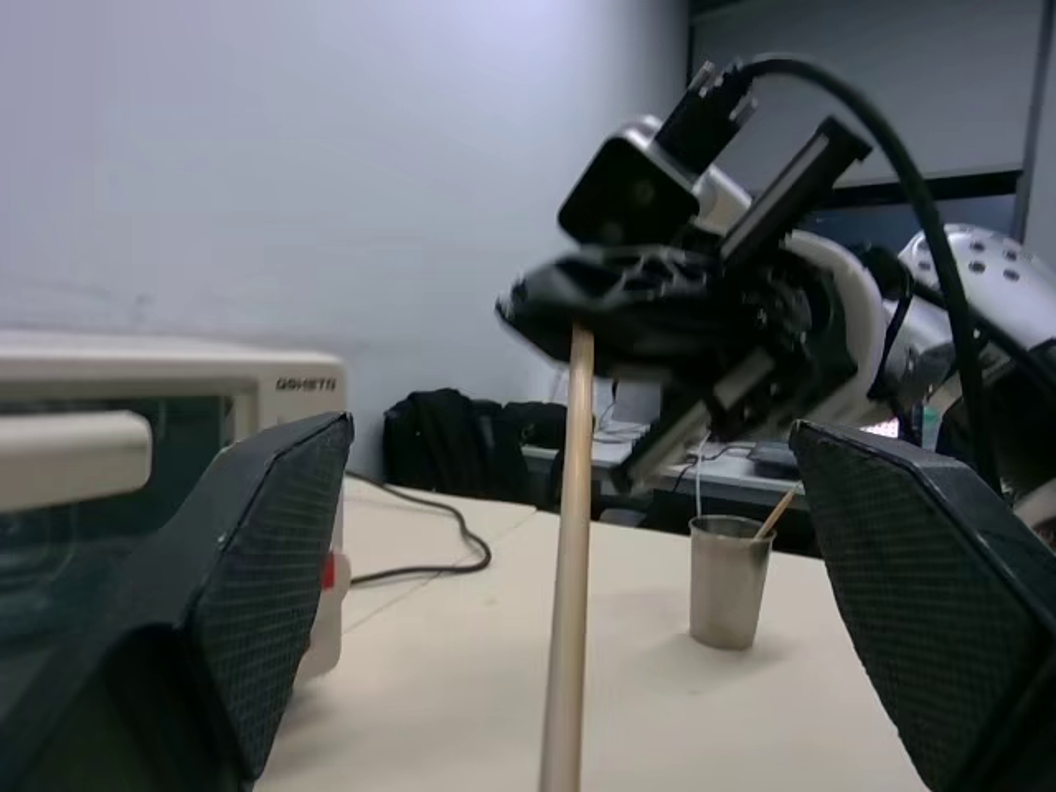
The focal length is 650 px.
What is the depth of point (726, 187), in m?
0.241
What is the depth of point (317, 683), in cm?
36.7
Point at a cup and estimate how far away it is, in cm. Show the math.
Pixel: (728, 568)
Endpoints: (731, 517), (731, 649)
Size in the image = 649 - 517 = 132 px
Actual size ≈ 10.2 cm
Distance = focal length * actual size / size in the image = 650 * 10.2 / 132 = 50.2 cm
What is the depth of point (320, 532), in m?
0.088
